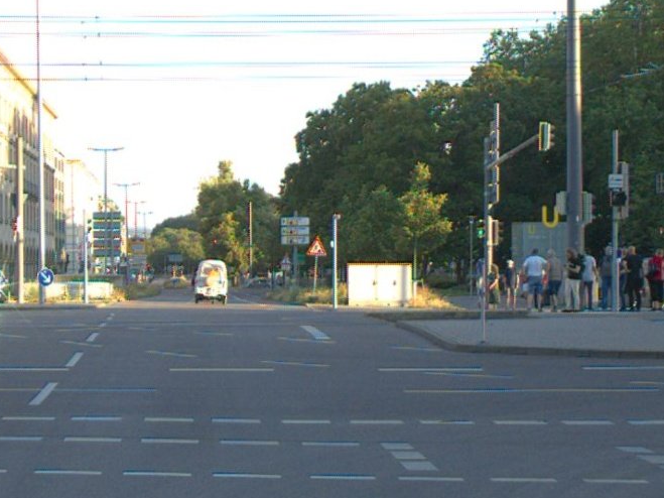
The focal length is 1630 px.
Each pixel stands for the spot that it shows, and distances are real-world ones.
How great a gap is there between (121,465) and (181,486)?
1149 millimetres

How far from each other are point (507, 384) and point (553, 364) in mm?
3166

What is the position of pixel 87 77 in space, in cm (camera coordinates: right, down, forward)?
(-581, -388, 3836)

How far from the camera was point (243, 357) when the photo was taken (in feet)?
82.4

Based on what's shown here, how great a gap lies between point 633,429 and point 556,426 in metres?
0.72

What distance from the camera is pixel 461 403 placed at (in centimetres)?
1807

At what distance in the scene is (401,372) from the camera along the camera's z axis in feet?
73.4

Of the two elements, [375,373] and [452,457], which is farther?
[375,373]

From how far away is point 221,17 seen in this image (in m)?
35.9

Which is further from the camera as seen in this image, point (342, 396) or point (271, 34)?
point (271, 34)

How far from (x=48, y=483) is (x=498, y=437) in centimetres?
516

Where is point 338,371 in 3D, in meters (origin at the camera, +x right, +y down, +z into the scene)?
(0.08, 1.61, 22.51)

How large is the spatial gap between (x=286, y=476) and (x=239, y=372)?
10042 mm

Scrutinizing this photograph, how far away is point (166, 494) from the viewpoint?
37.0ft

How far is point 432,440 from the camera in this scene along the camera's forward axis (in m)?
14.9

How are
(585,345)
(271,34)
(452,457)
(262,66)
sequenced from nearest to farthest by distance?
(452,457), (585,345), (262,66), (271,34)

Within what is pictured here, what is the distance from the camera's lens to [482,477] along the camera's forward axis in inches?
486

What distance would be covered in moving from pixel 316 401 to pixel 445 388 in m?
2.17

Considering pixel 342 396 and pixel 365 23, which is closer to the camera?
pixel 342 396

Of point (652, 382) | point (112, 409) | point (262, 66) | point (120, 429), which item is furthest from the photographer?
point (262, 66)

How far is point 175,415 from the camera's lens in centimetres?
1653

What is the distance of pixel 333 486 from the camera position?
38.6 ft

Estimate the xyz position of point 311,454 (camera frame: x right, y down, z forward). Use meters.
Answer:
(-0.17, 1.65, 13.73)
